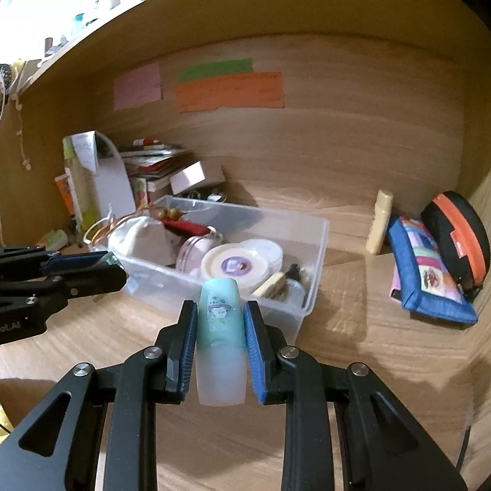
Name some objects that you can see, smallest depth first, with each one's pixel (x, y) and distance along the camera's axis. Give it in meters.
- round white container: [249, 269], 0.218 m
- cream-colored tube: [383, 207], 0.273 m
- clear plastic bin: [303, 238], 0.298 m
- round white container: [269, 249], 0.299 m
- orange sticky note: [261, 89], 0.309 m
- green sticky note: [193, 72], 0.333 m
- green sticky note: [69, 152], 0.361 m
- white box: [204, 173], 0.369 m
- pink sticky note: [141, 85], 0.386 m

